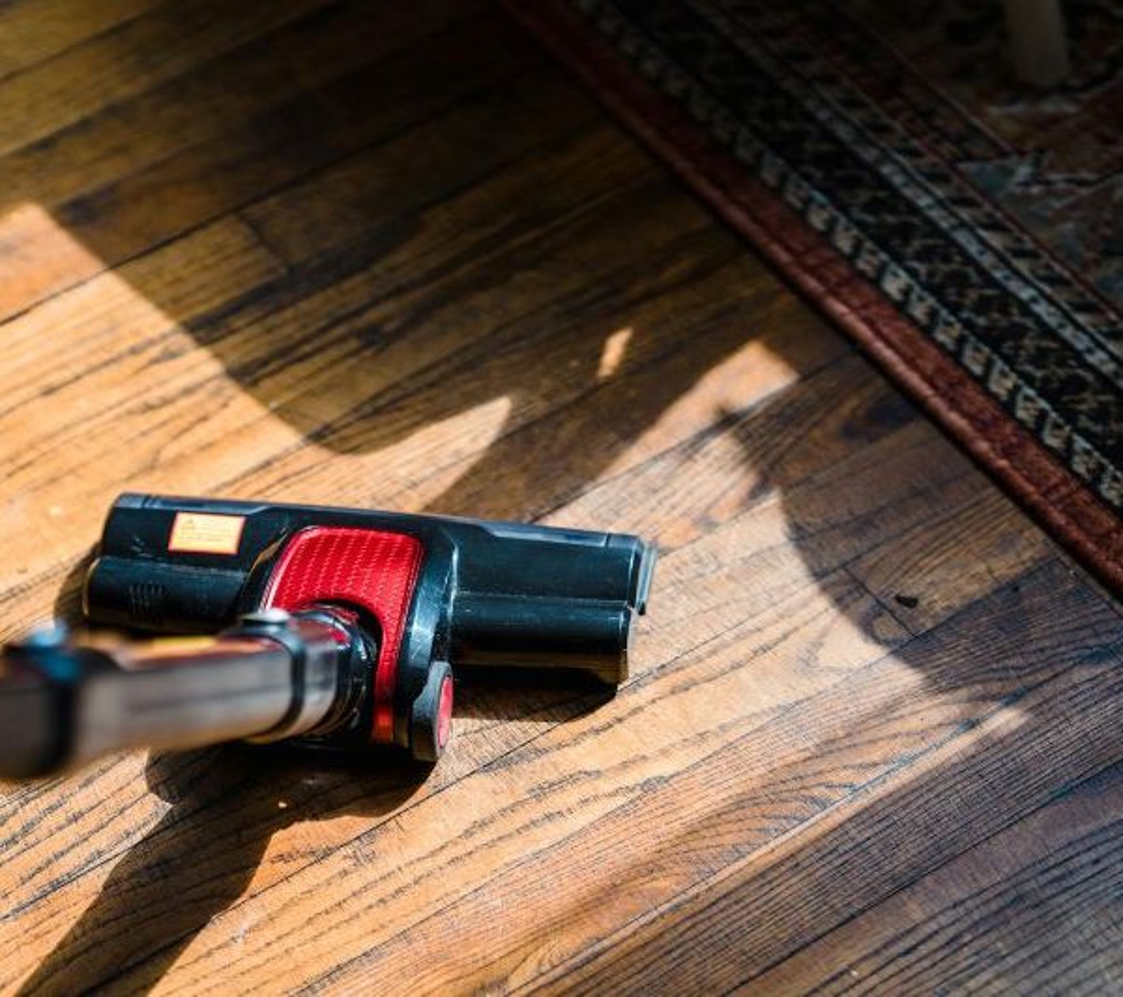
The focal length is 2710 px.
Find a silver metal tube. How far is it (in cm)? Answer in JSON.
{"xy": [182, 698], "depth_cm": 99.8}
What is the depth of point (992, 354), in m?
1.33
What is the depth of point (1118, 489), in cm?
127.9
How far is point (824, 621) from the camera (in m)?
1.26
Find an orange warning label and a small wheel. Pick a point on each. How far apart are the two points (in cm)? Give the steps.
Orange warning label: pixel (206, 534), depth ≈ 124.1 cm
Small wheel: pixel (433, 713), depth ≈ 118.0 cm
Difference across the image ≈ 13.2 cm
Depth difference = 124.1 − 118.0 = 6.1 cm
Distance = √(difference across the image² + depth difference²) = √(13.2² + 6.1²) = 14.5 cm
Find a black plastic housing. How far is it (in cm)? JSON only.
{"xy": [444, 606], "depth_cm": 121.7}
